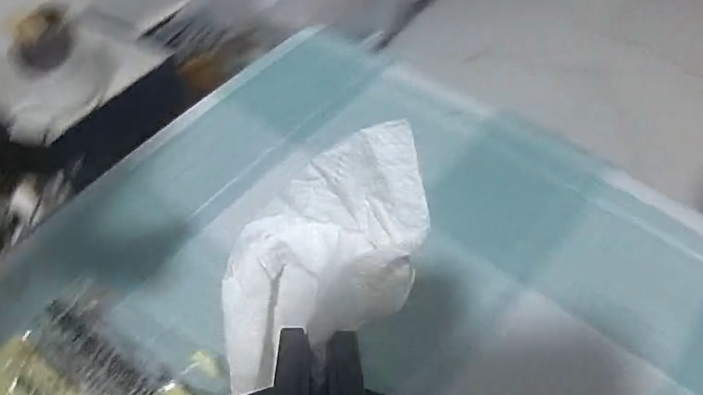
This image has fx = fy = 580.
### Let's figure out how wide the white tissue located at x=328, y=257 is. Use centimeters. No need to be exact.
4 centimeters

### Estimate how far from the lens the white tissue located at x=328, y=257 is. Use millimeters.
133 millimeters

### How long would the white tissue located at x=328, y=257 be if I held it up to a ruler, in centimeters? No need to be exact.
6 centimeters

